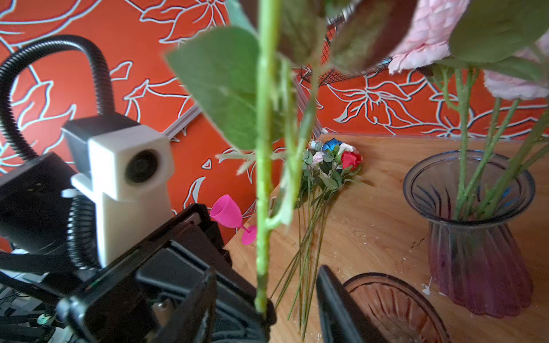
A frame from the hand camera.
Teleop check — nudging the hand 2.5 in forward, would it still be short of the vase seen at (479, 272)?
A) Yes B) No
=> A
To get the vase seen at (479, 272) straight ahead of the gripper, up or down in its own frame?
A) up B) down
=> B
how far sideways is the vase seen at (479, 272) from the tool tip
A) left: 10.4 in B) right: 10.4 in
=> B
